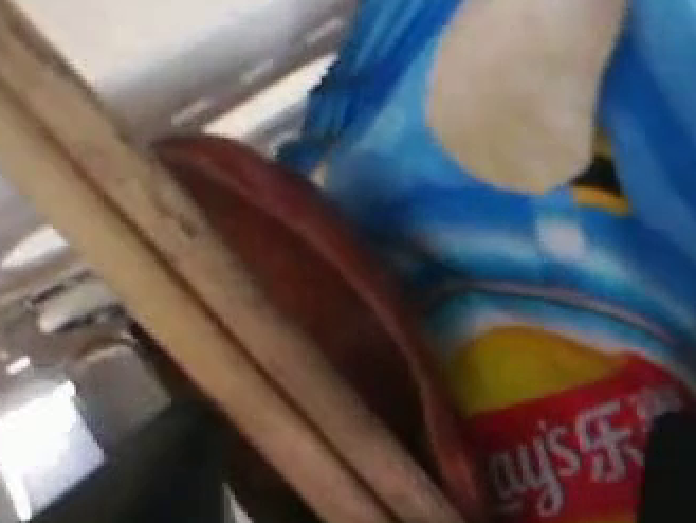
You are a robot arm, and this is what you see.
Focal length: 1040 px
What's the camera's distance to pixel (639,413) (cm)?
Approximately 11.4cm.
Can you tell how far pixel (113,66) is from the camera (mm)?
I'd estimate 204mm.
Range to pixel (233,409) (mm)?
Roughly 112mm from the viewpoint.
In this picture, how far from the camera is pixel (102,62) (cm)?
Looks like 20.5cm.
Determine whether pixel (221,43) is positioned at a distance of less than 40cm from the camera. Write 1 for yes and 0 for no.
1
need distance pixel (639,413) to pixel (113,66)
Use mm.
Somewhere around 130mm.
